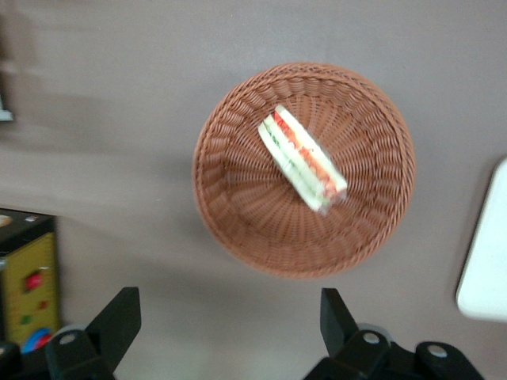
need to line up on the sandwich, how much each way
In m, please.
Right: 0.068 m, then up: 0.060 m
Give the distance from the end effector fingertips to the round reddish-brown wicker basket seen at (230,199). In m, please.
0.306 m
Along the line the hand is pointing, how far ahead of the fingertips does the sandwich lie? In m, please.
0.207 m
